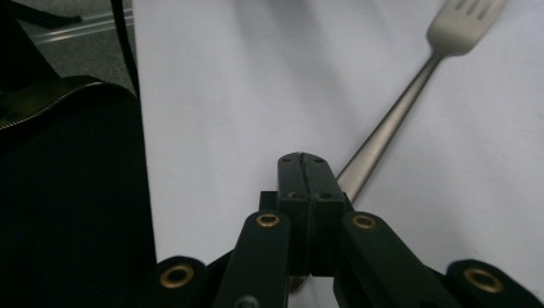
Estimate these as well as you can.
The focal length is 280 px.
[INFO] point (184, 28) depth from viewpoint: 5.9 in
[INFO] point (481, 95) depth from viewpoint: 5.0 in
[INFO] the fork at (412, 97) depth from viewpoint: 5.0 in
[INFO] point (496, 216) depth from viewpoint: 4.2 in
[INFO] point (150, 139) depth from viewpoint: 4.9 in
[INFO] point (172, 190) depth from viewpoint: 4.6 in
